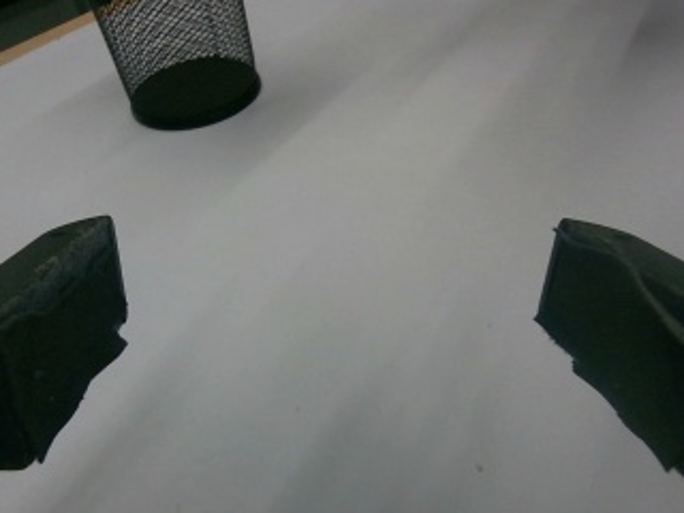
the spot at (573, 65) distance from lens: 11in
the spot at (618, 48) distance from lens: 11in
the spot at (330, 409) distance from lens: 6in
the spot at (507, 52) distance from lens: 12in
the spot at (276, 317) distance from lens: 7in
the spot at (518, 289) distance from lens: 7in
